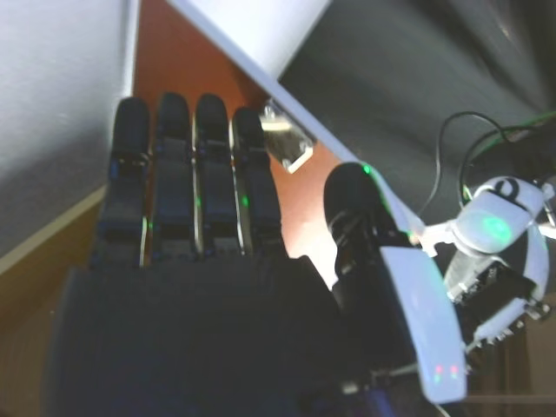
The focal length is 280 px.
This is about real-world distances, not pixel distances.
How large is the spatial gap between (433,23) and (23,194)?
2.214ft

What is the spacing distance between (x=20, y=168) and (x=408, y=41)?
2.112 feet

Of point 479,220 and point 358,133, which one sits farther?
point 358,133

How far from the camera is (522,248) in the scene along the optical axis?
170 millimetres

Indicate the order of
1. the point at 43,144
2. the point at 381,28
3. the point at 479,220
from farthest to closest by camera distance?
the point at 381,28 > the point at 43,144 > the point at 479,220

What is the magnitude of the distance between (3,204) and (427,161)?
70.5 centimetres

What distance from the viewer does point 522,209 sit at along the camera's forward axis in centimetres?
15.6

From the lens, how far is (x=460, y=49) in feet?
1.64

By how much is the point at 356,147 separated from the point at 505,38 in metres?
0.34

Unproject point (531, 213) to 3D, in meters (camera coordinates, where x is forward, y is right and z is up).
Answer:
(0.159, 0.152, 0.006)

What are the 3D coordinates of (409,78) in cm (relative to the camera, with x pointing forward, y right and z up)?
(55.7, 26.9, 30.0)

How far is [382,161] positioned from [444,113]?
0.529 ft

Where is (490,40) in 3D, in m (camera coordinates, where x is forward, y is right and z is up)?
(0.475, 0.386, 0.336)

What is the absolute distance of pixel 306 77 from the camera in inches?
25.93

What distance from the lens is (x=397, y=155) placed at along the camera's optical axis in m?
0.65

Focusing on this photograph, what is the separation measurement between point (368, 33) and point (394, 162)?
0.28 meters

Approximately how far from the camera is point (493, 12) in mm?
454

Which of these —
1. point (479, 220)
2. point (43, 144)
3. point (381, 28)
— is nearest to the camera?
point (479, 220)

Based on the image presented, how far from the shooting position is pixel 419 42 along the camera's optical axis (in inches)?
20.50

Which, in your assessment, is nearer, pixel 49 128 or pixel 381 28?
pixel 49 128

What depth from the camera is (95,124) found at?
240 mm

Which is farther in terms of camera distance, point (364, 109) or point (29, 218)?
point (364, 109)

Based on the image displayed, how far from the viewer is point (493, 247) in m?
0.14
